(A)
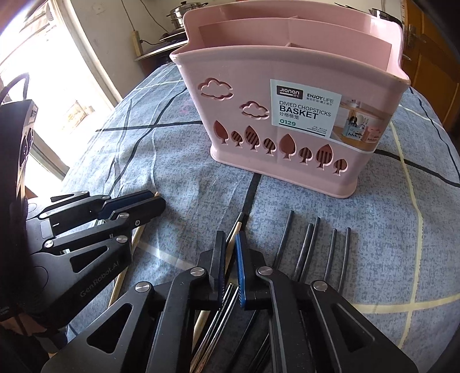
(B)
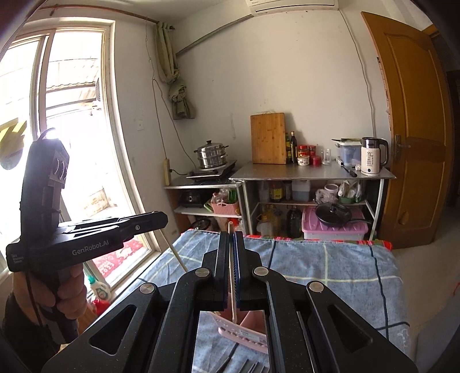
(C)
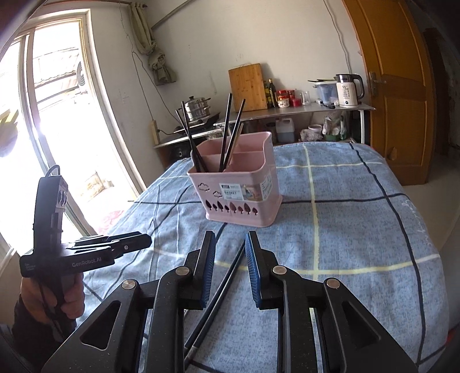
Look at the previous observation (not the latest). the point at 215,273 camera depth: 80 mm.
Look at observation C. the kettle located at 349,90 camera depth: 793 mm.
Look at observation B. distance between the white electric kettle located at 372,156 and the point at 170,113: 1696 mm.
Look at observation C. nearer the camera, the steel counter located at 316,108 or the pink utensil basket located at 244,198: The pink utensil basket.
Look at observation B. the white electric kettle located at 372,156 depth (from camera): 802 mm.
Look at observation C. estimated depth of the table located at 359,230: 217 mm.
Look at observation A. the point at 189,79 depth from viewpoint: 94 mm.
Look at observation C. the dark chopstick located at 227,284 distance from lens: 222 mm.
